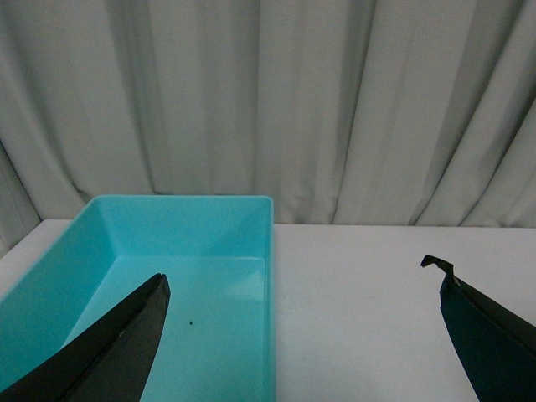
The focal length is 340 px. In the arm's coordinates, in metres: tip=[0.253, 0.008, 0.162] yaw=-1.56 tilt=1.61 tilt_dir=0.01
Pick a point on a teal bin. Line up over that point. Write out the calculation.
Teal bin: pixel (270, 276)
Spot straight below the gripper: below the picture
Gap right in the picture ≈ -0.002 m
Gap up in the picture ≈ 0.188 m
Picture right, in the arm's axes = (cos(yaw), sin(yaw)) = (cos(-1.56), sin(-1.56)) = (0.011, -1.000)
Picture up, in the arm's axes = (-sin(yaw), cos(yaw)) = (1.000, 0.011)
Move = gap right · picture right + gap up · picture up = -0.002 · (0.011, -1.000) + 0.188 · (1.000, 0.011) = (0.188, 0.004) m
Target = tip + move = (0.253, 0.008) + (0.188, 0.004) = (0.441, 0.012) m
Length of the move = √(0.188² + 0.004²) = 0.188 m
Lined up before moving (within 0.02 m)? 0.188 ≥ 0.02, so no
